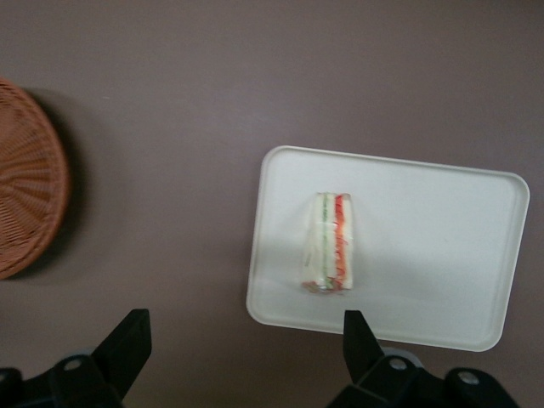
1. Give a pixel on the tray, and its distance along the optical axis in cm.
442,246, 47 cm
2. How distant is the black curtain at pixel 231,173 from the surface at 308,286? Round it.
I don't see any black curtain in this image.
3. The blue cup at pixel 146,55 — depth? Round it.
I can't spot any blue cup.
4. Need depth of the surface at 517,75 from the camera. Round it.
about 45 cm
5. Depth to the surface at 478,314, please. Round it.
about 48 cm
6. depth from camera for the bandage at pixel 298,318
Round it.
I can't tell, because I don't see any bandage.
